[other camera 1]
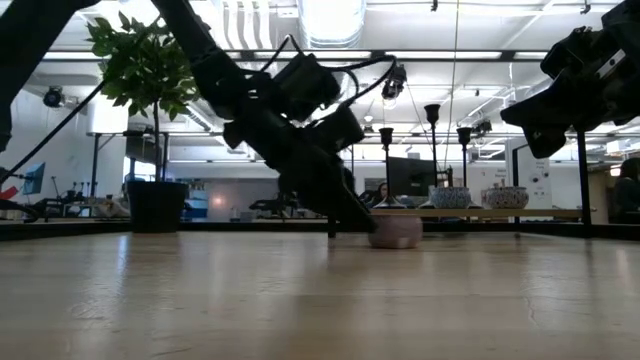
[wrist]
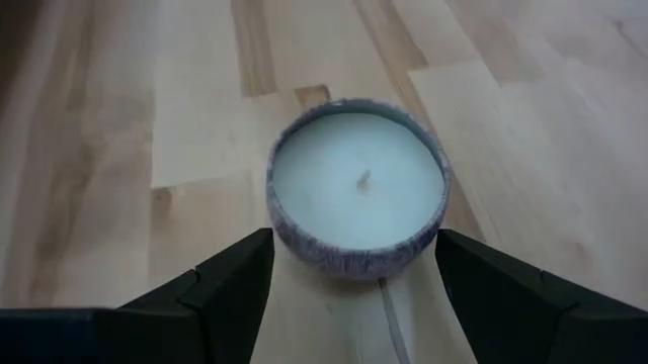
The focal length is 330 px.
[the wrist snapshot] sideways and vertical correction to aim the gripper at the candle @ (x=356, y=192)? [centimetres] 0 cm to the left, then 2 cm up
